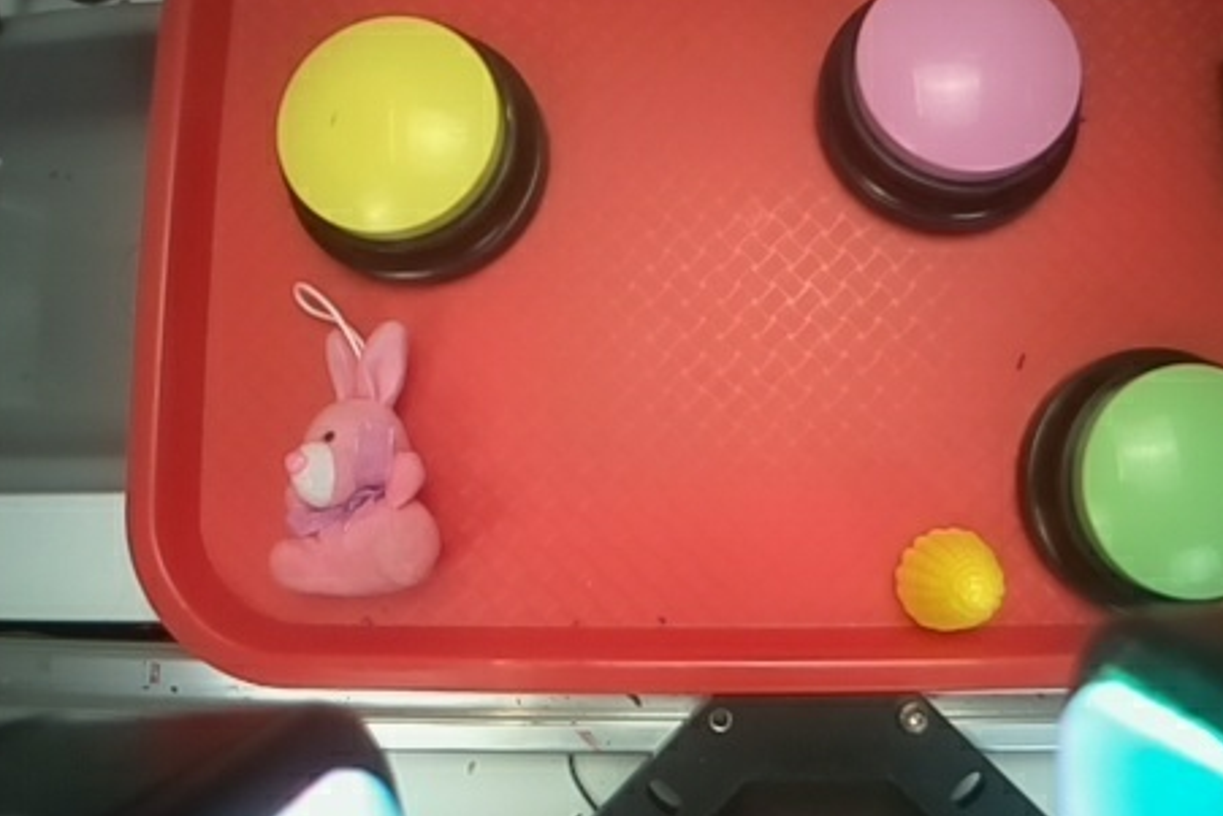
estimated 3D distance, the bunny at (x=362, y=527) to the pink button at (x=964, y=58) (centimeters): 23.5
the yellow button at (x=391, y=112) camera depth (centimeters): 26.7
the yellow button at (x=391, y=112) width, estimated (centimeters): 7.0
